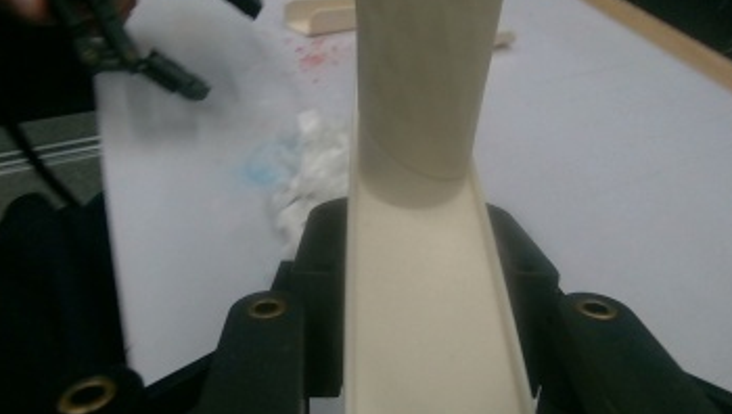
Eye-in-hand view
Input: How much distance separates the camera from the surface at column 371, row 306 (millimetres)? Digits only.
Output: 77
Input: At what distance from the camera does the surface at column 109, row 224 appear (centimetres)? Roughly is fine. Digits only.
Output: 25
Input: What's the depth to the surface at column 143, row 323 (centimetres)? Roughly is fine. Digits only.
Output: 21
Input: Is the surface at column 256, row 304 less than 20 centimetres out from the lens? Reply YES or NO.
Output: YES
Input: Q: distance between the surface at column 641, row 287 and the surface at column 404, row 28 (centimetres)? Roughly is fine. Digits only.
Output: 23
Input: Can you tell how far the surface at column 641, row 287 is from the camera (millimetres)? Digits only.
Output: 245
